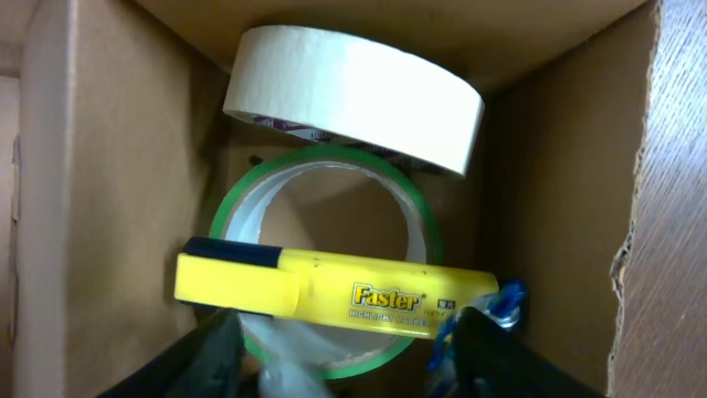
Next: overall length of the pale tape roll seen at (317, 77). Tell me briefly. Approximately 7.8 centimetres.
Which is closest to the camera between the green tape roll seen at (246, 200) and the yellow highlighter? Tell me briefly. The yellow highlighter, I think.
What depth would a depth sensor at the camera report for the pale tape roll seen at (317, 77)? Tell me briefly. 9.4 centimetres from the camera.
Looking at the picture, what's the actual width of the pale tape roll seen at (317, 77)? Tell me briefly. Looks like 2.4 centimetres.
